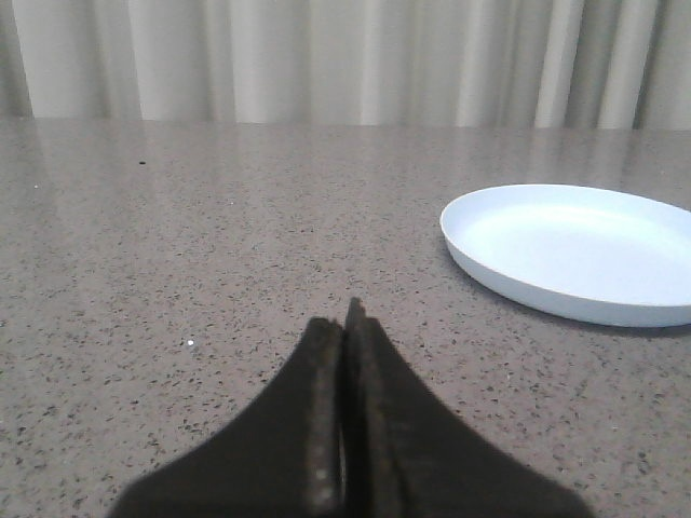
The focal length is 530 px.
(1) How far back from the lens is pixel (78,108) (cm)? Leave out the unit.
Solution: 76.1
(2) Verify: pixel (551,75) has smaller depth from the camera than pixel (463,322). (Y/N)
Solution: N.
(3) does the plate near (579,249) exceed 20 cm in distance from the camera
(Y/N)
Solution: Y.
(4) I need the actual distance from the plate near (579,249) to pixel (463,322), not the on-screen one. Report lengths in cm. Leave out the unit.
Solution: 13.5
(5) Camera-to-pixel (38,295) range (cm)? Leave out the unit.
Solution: 30.5
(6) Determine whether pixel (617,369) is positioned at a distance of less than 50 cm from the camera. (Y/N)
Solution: Y.
